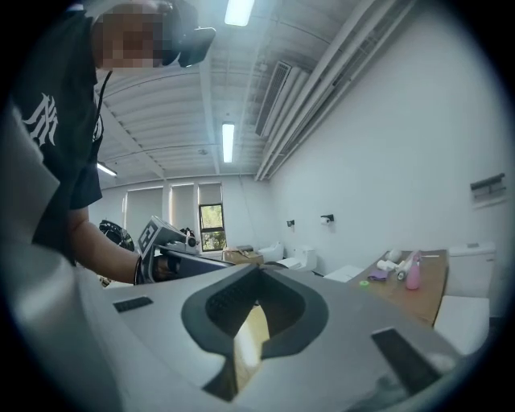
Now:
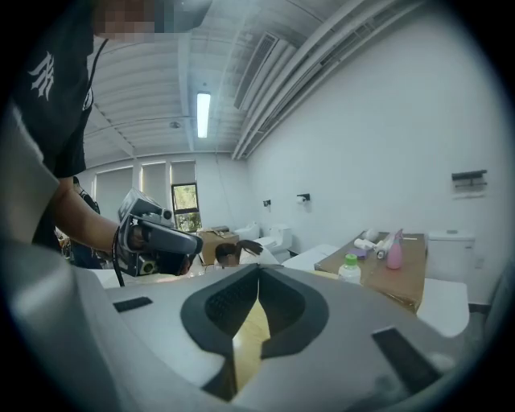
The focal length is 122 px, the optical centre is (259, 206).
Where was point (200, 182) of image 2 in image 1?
[226, 202]
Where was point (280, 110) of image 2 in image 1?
[299, 134]
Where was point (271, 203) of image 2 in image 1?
[295, 223]
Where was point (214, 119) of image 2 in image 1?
[238, 145]
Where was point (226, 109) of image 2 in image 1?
[248, 135]
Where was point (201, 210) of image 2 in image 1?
[226, 229]
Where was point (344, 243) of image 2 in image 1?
[367, 264]
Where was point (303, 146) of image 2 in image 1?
[324, 168]
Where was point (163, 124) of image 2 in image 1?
[191, 150]
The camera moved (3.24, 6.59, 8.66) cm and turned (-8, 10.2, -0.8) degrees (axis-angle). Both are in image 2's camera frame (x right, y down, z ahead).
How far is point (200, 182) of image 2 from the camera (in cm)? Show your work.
Match in image 1: (226, 202)
Lens distortion: small
Without the rotation = (226, 202) rotated by (8, -10.2, 0.8) degrees = (201, 183)
Parallax in x = 201 - 200 = 1 px, too small to triangulate
Depth: about 280.4 cm
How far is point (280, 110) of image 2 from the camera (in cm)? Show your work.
Match in image 1: (299, 134)
Lens distortion: too large to triangulate
Depth: about 158.0 cm
